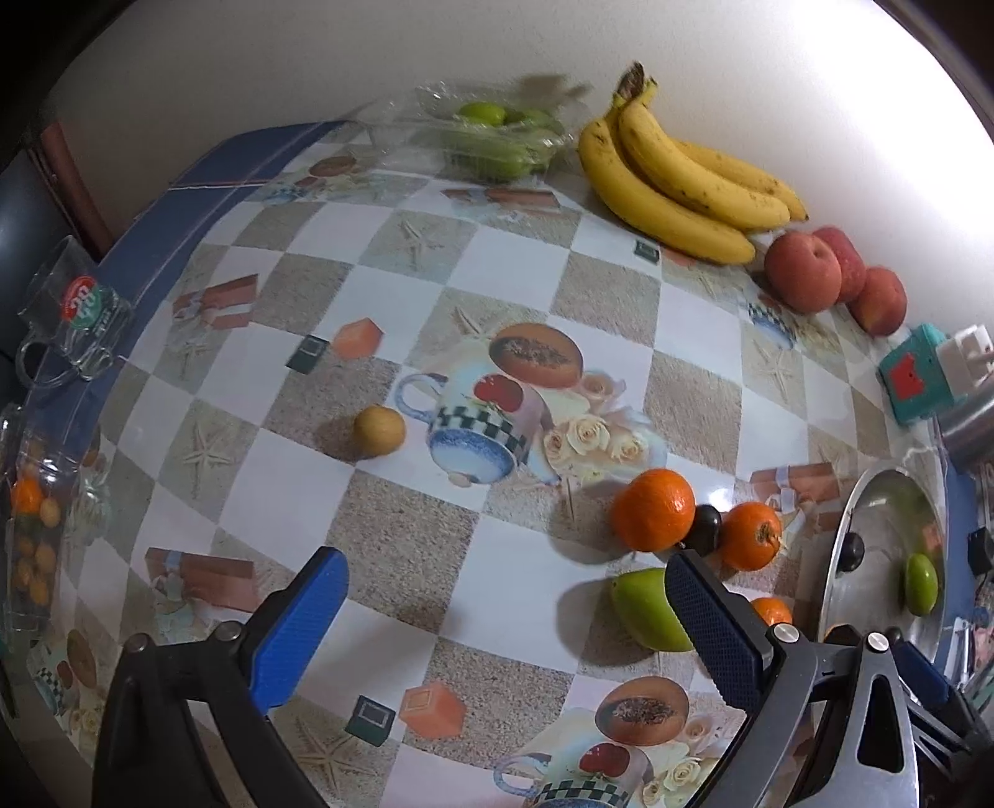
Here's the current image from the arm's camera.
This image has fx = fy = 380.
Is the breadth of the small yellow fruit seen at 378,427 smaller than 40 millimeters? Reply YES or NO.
YES
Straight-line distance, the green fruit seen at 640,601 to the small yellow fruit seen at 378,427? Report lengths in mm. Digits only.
139
